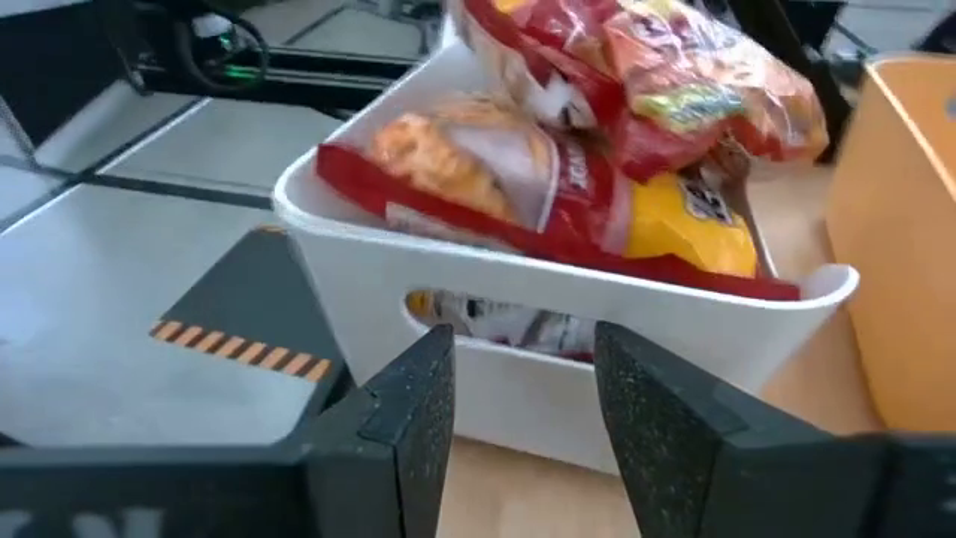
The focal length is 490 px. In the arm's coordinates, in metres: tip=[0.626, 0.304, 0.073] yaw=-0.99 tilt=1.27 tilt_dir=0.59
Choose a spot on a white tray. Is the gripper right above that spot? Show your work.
White tray: pixel (599, 292)
Spot straight below the gripper: (510, 498)
Gap right in the image ≈ 0.016 m
Gap up in the image ≈ 0.006 m
Image right, in the arm's axes = (cos(yaw), sin(yaw)) = (cos(-0.99), sin(-0.99)) = (0.549, -0.836)
Image up, in the arm's axes = (-sin(yaw), cos(yaw)) = (0.836, 0.549)
Move = gap right × image right + gap up × image up = 0.016 × (0.549, -0.836) + 0.006 × (0.836, 0.549) = (0.014, -0.010) m
Target = tip + move = (0.626, 0.304) + (0.014, -0.010) = (0.640, 0.294) m
Length of the move = √(0.014² + (-0.010)²) = 0.017 m
Lined up (within 0.02 m)? 0.017 < 0.02, so yes
